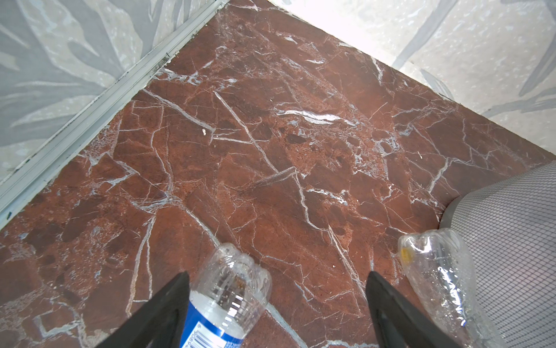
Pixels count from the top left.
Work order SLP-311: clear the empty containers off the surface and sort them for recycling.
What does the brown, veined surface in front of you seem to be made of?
It looks like polished marble, or something printed to imitate it.
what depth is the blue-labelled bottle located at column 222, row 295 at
The estimated depth of the blue-labelled bottle located at column 222, row 295 from the camera is 14.8 cm.
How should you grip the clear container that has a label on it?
Close your fingers gently around it, since its thin walls could crumple if squeezed hard.
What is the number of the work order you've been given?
The work order number is SLP-311.
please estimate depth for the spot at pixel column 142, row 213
The distance from the camera to the spot at pixel column 142, row 213 is 20.2 cm.
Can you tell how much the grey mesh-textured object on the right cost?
No, I can't tell its price.
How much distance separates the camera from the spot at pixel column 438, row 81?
The spot at pixel column 438, row 81 is at a depth of 38.2 cm.
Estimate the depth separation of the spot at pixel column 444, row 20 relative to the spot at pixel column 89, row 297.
Depth-wise, the spot at pixel column 444, row 20 exceeds the spot at pixel column 89, row 297 by 14.7 cm.
